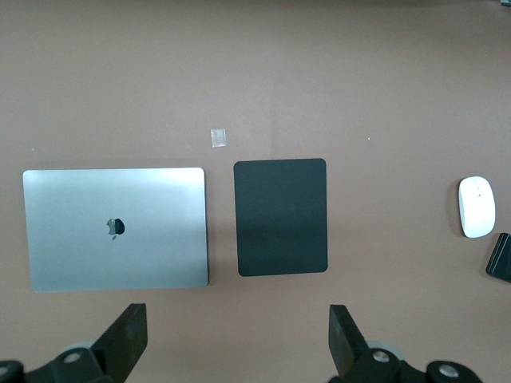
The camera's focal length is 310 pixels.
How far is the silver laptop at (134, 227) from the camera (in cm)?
52.8
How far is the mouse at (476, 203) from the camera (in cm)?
58.4
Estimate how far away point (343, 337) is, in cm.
12.1
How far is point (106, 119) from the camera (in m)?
0.521
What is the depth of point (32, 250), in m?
0.527
